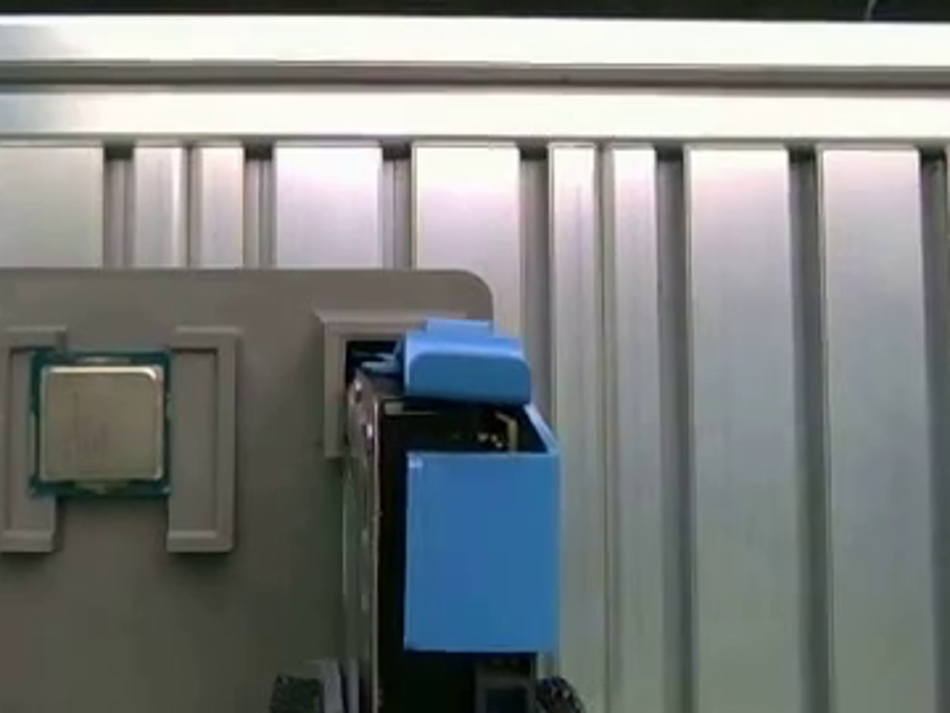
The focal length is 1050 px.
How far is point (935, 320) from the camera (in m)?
0.307
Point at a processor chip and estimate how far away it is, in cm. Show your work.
Position in the image: (101, 407)
Endpoints: (35, 423), (164, 423)
Size in the image = 164 − 35 = 129 px
Actual size ≈ 3.4 cm
Depth = focal length × actual size ÷ size in the image = 1050 × 3.4 ÷ 129 = 27.7 cm
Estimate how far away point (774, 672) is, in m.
0.296
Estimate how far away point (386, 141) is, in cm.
30.2
